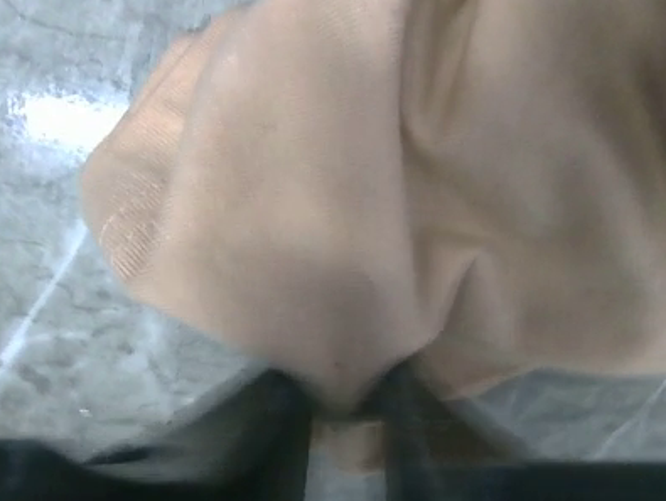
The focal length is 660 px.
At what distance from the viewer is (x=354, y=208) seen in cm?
12.7

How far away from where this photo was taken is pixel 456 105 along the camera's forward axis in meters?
0.129

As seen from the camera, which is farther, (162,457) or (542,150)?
(542,150)

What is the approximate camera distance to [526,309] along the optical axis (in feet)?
0.459

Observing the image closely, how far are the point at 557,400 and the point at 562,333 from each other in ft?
0.082

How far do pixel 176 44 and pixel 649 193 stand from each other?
10.0cm

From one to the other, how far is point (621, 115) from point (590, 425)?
7.7 cm

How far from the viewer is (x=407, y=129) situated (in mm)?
130

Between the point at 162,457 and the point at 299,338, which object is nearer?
the point at 162,457

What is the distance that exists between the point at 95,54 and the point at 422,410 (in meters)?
0.095

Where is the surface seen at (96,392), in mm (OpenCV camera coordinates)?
(-56, 34, 161)

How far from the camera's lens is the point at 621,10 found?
0.399 ft

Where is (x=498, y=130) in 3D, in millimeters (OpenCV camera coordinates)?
(33, -24, 129)

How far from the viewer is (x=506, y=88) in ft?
0.416

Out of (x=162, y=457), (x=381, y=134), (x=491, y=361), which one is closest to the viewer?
(x=162, y=457)

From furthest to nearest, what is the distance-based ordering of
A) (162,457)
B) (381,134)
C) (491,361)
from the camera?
(491,361)
(381,134)
(162,457)

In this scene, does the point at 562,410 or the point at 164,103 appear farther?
the point at 562,410

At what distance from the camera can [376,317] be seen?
13.2 cm

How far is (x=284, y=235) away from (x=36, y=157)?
56mm

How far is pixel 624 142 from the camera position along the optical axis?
0.128 m

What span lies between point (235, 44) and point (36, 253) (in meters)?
0.066

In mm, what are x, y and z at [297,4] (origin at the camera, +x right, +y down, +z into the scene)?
(-6, -45, 121)

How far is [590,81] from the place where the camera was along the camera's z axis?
0.413 ft
